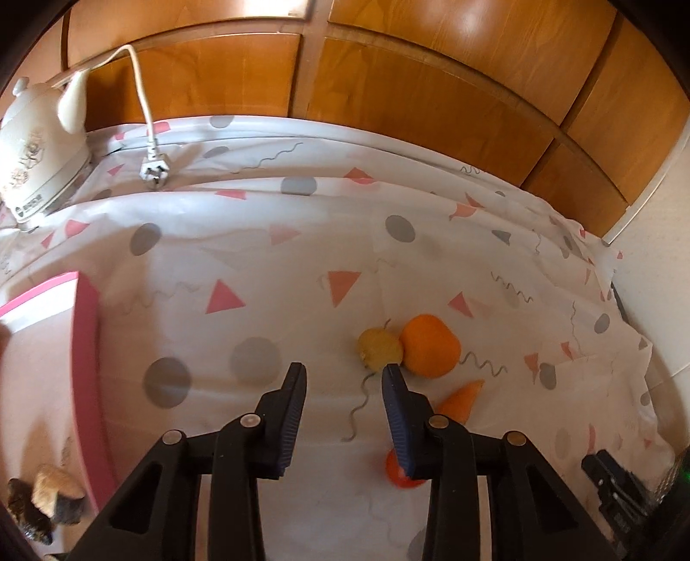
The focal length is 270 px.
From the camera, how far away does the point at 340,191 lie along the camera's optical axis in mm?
212

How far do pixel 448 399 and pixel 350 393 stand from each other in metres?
0.064

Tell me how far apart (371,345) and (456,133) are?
12.43 inches

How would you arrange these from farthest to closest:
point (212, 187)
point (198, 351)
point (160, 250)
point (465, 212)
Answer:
point (465, 212) > point (212, 187) > point (160, 250) > point (198, 351)

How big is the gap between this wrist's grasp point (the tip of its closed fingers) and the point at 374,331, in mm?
34

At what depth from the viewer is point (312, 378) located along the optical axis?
147 millimetres

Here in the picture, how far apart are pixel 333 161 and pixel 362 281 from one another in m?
0.151

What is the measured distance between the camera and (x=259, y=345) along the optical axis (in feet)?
0.486

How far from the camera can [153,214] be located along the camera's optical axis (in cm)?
16.6

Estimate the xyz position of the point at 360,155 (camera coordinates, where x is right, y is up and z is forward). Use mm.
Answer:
(20, 163, 267)

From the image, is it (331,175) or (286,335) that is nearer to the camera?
(286,335)

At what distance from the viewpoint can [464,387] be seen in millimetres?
161

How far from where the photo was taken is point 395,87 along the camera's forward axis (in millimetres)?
235

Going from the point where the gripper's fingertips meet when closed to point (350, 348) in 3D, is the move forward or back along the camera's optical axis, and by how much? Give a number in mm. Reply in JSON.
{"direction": "forward", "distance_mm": 32}

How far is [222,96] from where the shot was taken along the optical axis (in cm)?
22.5

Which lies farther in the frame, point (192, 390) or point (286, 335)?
point (286, 335)

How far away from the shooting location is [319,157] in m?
0.252

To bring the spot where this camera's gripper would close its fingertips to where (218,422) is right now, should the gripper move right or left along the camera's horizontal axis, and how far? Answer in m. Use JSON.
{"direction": "left", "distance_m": 0.065}

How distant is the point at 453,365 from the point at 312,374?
3.39 inches

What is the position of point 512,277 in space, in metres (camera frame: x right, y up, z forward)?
(0.185, 0.025, 0.246)

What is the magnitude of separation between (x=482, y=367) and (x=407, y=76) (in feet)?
1.043

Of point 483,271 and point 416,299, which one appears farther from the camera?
point 483,271

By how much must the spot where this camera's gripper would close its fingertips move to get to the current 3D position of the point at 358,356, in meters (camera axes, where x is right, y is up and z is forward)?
(0.010, 0.000, 0.030)

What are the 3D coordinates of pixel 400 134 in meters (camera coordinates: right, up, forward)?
(0.075, 0.215, 0.291)

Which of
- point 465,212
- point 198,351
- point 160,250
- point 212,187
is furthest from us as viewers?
point 465,212

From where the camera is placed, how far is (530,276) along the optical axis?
0.820 ft

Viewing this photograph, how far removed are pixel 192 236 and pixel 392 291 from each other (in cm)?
15.6
